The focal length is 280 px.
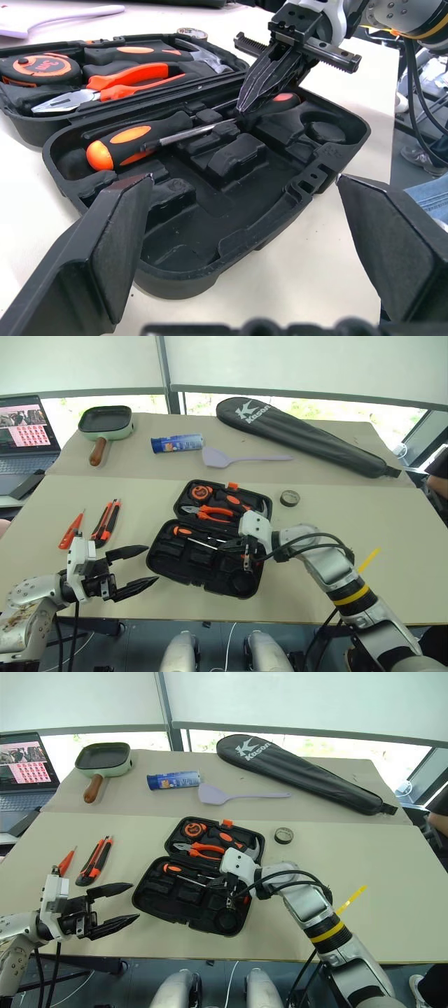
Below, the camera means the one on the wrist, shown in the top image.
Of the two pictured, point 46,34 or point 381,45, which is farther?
point 381,45

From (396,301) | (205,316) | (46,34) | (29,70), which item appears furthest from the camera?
(46,34)

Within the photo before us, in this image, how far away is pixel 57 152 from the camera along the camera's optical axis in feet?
0.56

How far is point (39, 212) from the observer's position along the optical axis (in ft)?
0.49

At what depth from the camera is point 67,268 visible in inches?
2.25

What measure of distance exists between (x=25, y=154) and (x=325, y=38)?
0.25 m

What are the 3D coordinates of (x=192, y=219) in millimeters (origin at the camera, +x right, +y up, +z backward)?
(-19, -30, -169)

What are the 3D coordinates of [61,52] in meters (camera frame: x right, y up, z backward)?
(-0.166, 0.121, -0.279)

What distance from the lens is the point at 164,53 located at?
31.2cm

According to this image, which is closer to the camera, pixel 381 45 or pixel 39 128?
pixel 39 128

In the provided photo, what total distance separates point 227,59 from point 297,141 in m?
0.17

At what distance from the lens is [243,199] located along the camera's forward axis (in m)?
0.19

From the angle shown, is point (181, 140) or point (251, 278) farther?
point (181, 140)

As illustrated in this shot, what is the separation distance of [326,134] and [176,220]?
16.1 cm

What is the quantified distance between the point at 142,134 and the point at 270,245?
114mm

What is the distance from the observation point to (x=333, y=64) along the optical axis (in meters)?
0.22

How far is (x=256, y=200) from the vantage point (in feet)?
0.62

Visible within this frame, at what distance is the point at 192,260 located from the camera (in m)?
0.15

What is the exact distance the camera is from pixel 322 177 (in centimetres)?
18.6

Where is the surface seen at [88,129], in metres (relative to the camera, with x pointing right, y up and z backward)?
(-0.093, 0.028, -0.189)

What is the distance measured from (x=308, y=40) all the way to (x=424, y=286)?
0.700ft

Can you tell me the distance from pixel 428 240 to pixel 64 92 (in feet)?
0.85

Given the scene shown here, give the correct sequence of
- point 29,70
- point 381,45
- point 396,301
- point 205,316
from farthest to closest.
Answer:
point 381,45, point 29,70, point 205,316, point 396,301
